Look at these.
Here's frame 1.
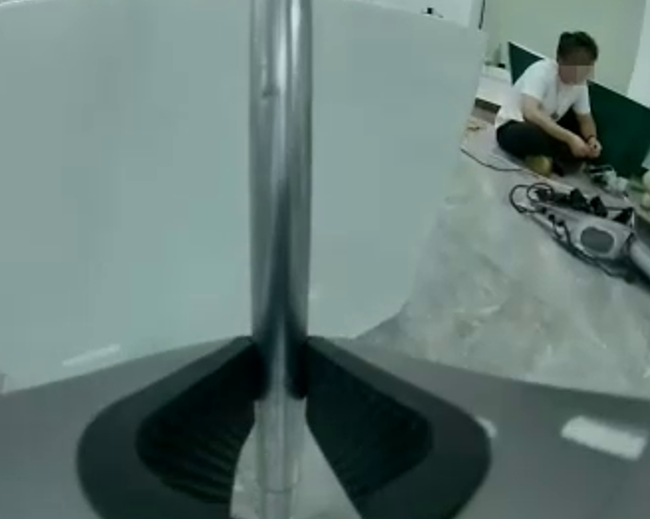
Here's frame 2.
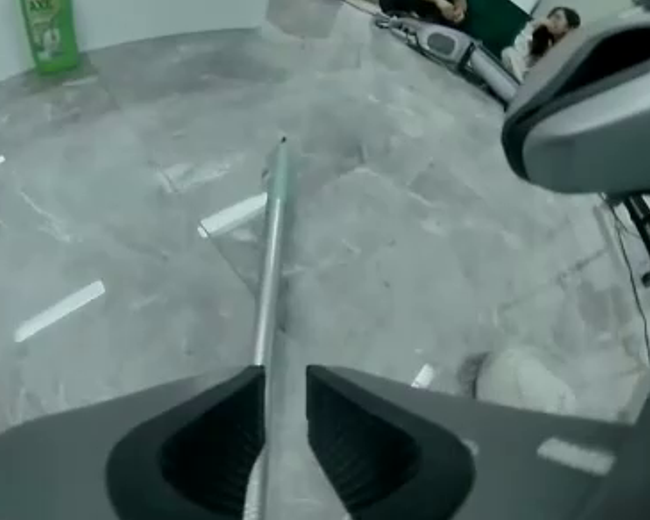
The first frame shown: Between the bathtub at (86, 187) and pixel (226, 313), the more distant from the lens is pixel (226, 313).
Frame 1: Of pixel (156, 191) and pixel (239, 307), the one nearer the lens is pixel (156, 191).
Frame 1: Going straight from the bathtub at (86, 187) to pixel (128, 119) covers 6.0 centimetres.
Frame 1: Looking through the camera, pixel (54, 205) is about 16.4 centimetres away.
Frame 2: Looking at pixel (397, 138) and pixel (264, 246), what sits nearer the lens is pixel (264, 246).
